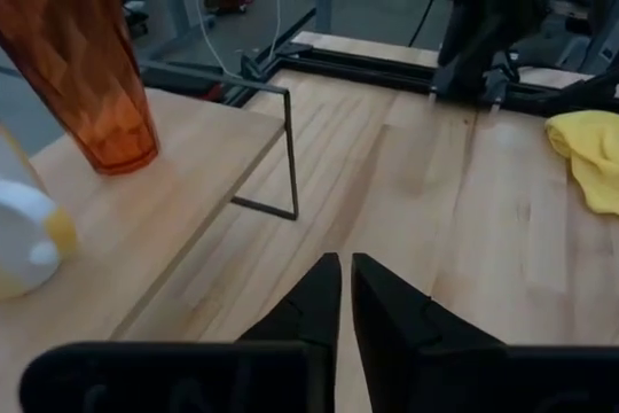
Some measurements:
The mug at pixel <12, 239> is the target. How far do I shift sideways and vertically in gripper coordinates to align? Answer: Left 17.9cm; down 2.9cm
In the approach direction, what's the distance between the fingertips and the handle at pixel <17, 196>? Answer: 7.8cm
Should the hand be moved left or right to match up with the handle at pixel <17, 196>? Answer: Left
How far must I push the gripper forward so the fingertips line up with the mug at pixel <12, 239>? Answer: 8.8cm
